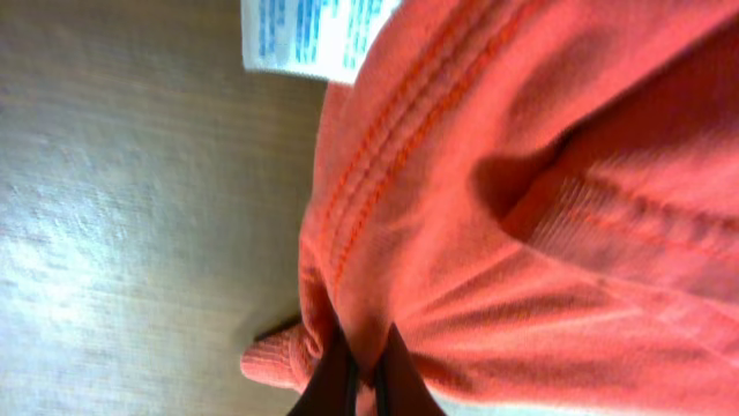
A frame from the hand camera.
The distance between the lens and the surface at (388, 151) is eight centimetres.
The straight-line distance between the surface at (528, 74) and the surface at (681, 297) is seven centimetres.
Measured in 3D, the distance from the surface at (426, 223) to the surface at (388, 151) is two centimetres.
The camera's distance to the surface at (426, 223) comes out to eight centimetres.
Measured in 3D, the distance from the surface at (269, 230) to the surface at (672, 17) is nine centimetres.
The distance between the lens and the surface at (269, 230) is nine centimetres.
Along the camera's viewing axis, the surface at (640, 220) is eight centimetres out.
